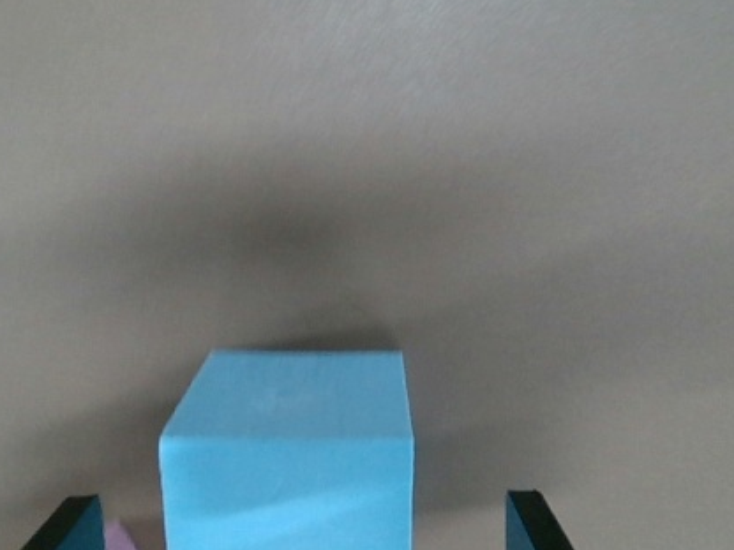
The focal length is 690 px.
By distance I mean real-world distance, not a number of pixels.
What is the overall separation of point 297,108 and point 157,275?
66 mm

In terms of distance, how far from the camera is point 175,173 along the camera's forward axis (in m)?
0.198

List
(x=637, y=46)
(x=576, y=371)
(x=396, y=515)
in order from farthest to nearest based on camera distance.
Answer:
1. (x=576, y=371)
2. (x=637, y=46)
3. (x=396, y=515)

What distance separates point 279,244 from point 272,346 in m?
0.032

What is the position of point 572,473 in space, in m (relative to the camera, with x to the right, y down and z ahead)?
(0.065, 0.063, 0.220)

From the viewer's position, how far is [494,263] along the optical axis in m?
0.204

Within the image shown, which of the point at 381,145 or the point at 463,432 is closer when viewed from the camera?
the point at 381,145

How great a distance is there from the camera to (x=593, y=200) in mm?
199

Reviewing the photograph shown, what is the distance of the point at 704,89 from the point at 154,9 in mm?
156

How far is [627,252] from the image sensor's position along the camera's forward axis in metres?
0.203

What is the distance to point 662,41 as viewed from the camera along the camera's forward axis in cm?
18.8

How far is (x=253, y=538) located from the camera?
155 millimetres

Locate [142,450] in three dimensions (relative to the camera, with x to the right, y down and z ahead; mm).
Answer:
(-72, 56, 219)

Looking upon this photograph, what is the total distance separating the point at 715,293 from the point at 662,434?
4.7cm

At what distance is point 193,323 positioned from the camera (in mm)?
209

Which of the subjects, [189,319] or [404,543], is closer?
[404,543]

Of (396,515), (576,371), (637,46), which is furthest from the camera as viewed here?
(576,371)

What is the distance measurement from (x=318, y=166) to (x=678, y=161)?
0.103 meters

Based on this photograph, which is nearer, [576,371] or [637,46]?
[637,46]

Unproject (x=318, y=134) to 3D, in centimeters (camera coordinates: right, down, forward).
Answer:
(-1.4, -4.0, 19.5)

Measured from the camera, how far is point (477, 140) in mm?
195

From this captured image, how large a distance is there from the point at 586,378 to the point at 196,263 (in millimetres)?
124

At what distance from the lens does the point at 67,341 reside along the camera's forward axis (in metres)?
0.210
